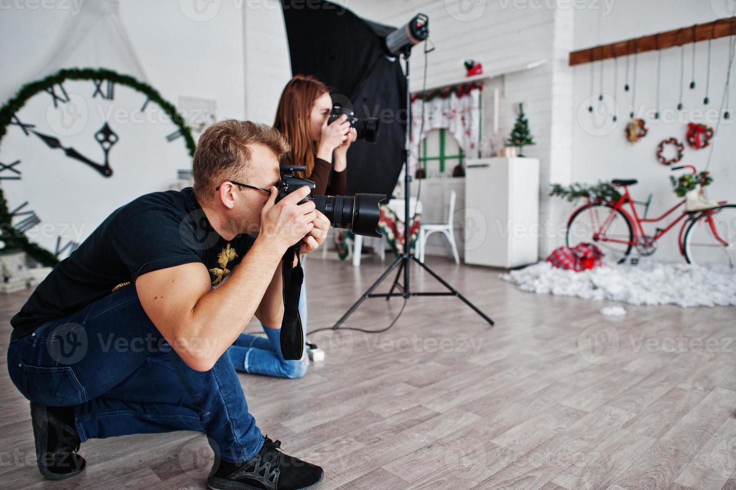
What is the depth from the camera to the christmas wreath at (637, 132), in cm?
397.7
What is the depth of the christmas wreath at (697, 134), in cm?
365.2
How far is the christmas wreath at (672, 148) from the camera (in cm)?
382.0
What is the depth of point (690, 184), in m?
3.490
